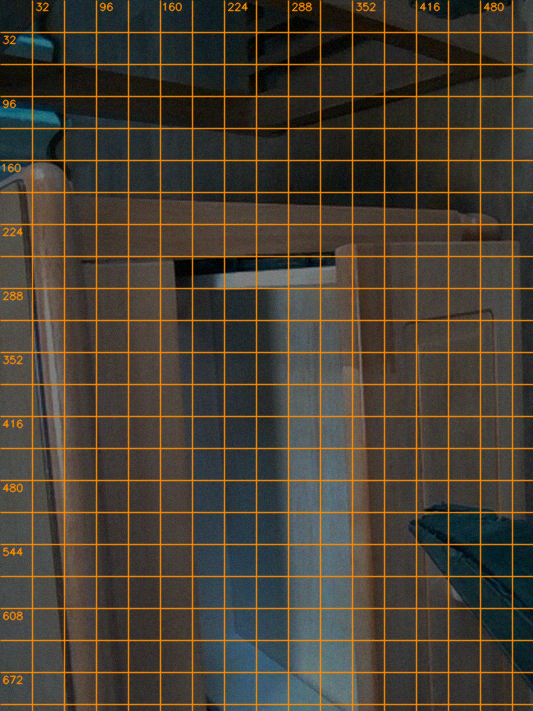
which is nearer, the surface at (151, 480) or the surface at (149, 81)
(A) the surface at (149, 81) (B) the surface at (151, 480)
(B)
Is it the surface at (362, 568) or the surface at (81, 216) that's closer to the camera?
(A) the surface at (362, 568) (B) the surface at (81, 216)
(A)
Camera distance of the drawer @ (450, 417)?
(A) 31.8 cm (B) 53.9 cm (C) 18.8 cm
(A)
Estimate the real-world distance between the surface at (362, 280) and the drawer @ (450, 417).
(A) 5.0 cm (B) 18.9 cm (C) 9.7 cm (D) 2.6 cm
(C)
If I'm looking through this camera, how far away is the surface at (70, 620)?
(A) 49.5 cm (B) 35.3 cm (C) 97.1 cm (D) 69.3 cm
(B)
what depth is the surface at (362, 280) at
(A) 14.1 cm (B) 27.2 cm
(B)
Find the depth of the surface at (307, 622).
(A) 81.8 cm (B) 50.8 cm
(B)
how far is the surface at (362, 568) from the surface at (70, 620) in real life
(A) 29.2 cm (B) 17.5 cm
(B)
